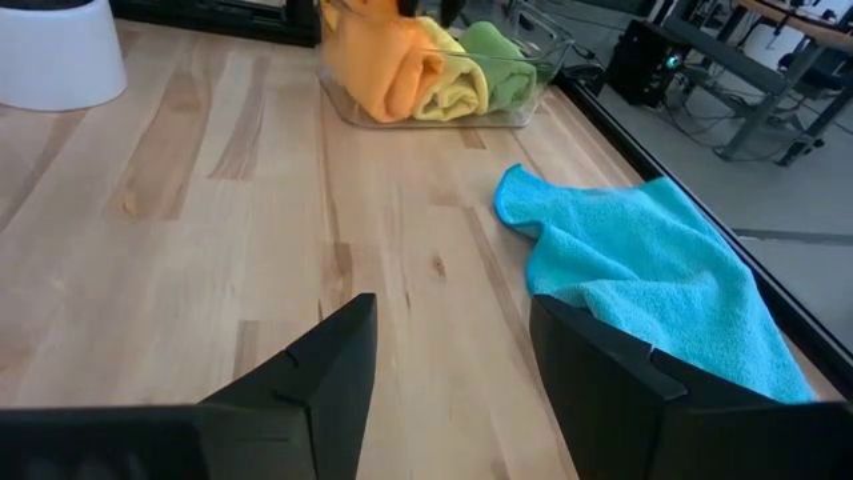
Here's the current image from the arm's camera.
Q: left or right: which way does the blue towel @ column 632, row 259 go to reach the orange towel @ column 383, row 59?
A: left
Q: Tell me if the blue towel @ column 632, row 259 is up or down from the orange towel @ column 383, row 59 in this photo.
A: down
